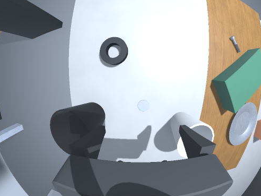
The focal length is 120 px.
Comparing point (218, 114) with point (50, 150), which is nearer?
point (218, 114)

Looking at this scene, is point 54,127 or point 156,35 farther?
point 156,35

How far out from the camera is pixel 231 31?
196 mm

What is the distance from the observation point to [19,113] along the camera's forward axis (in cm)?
110.7

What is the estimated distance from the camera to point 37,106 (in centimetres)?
103.5

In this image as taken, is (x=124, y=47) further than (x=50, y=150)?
No

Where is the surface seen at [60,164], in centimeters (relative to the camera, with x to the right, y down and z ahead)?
(-94.3, 88.4, 117.4)

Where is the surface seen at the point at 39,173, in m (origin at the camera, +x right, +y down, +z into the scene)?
(-1.685, 1.366, 1.335)

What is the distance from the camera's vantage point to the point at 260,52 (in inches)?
5.85

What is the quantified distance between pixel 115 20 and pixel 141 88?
0.568ft

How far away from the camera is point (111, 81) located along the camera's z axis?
0.835 feet

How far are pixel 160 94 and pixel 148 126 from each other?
0.264ft

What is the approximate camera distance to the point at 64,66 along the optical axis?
91.7cm

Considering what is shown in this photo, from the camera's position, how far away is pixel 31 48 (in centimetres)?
91.7

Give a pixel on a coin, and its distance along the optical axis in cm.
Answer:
[143,105], 25.6 cm

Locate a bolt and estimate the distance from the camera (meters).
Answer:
[235,43], 0.194 meters

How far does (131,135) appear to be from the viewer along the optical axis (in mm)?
276

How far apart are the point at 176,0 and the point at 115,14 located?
15.9 centimetres

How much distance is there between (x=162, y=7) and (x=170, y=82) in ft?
0.613

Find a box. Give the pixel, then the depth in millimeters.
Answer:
(240, 80), 174 millimeters

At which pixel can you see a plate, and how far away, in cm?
(243, 123), 23.9 cm

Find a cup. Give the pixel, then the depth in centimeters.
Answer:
(191, 123), 16.8 centimeters
